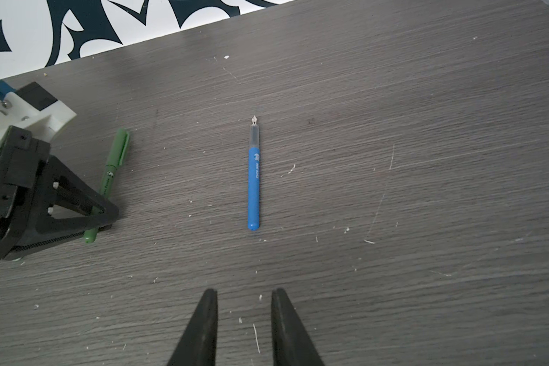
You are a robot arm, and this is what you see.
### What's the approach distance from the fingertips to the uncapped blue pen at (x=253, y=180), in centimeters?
Close to 14.4 centimeters.

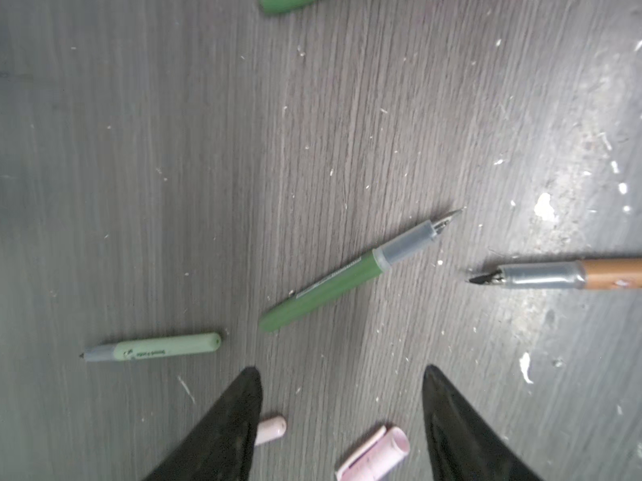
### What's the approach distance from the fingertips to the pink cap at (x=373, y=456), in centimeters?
Close to 2.3 centimeters.

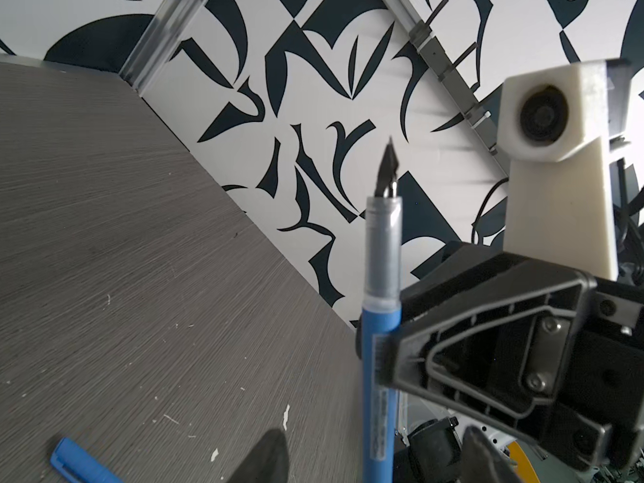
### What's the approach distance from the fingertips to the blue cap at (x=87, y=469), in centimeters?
Close to 9.8 centimeters.

